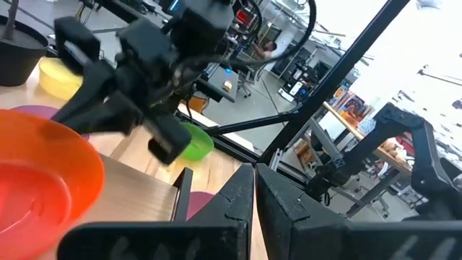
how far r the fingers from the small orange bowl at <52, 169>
19.6 centimeters
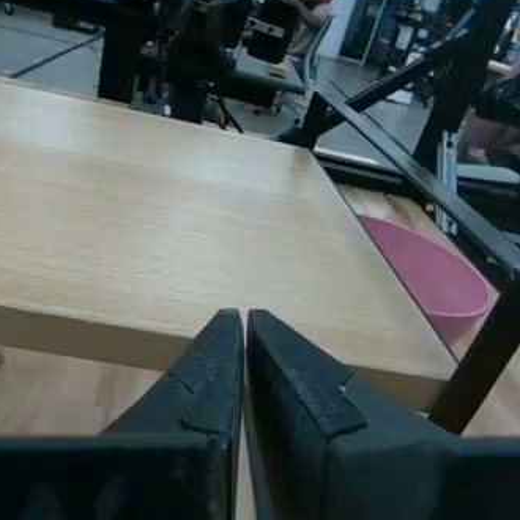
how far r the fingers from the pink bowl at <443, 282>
36.1 centimeters
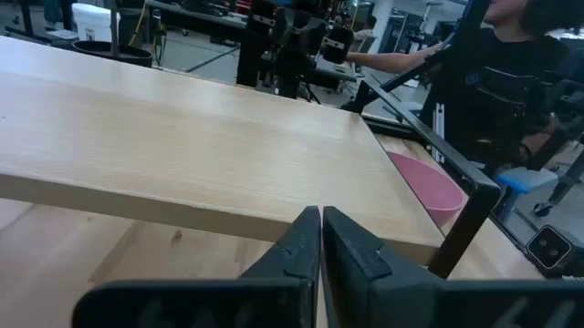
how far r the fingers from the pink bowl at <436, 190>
36.0 centimeters
